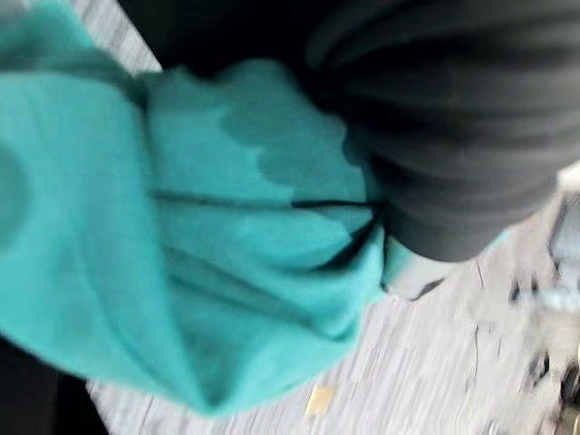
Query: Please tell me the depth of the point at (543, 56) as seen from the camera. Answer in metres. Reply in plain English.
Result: The estimated depth of the point at (543, 56) from the camera is 0.042 m.
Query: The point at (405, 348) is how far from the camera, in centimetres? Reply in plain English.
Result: Measured from the camera, the point at (405, 348) is 102.4 cm away.
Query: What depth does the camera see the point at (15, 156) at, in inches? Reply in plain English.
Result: From the lens, the point at (15, 156) is about 2.7 in away.
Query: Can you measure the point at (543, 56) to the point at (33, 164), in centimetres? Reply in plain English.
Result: The 3D distance between the point at (543, 56) and the point at (33, 164) comes to 11.2 cm.
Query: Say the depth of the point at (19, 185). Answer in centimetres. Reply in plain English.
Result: In camera coordinates, the point at (19, 185) has a depth of 7.0 cm.
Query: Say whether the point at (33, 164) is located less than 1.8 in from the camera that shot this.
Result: Nope
